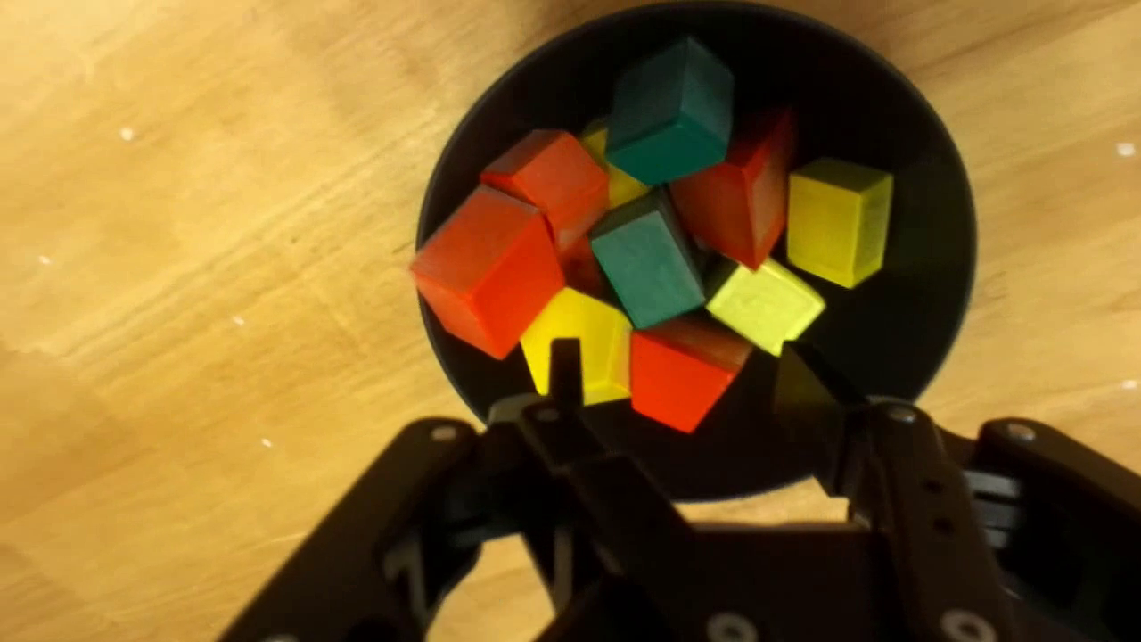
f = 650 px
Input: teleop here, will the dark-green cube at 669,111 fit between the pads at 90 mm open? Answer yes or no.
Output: Yes.
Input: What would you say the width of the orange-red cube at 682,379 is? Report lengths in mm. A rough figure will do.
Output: 39 mm.
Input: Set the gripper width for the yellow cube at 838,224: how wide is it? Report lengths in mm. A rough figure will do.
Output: 32 mm.
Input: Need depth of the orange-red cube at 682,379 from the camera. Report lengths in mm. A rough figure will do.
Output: 239 mm.
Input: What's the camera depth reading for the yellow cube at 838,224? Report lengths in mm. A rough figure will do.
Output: 215 mm.
